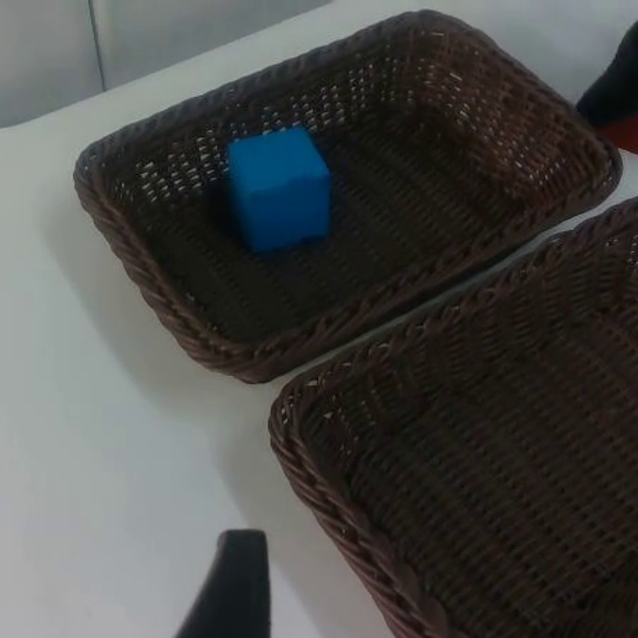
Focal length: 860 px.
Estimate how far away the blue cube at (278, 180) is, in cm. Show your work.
True size ≈ 7.0 cm
Opposite edges: (268, 132), (293, 244)
Apparent size = sqrt((293 - 268)^2 + (244 - 132)^2) = 115 px
Depth = focal length * true size / apparent size = 860 * 7.0 / 115 = 52.3 cm
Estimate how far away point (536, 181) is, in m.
0.55
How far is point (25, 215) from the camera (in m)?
0.59
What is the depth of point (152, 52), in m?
0.69
